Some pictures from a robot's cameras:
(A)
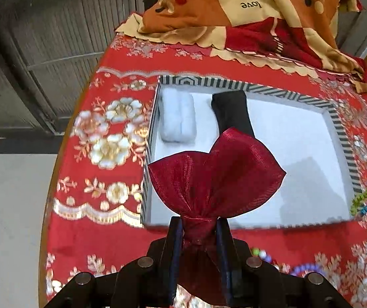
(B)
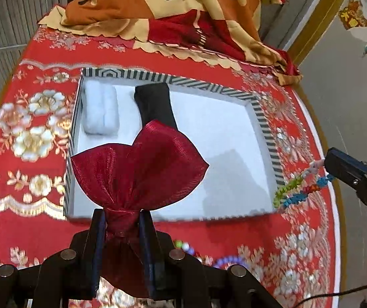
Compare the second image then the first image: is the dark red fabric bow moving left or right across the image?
Right.

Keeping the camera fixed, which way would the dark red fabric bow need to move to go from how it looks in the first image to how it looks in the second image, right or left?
Left.

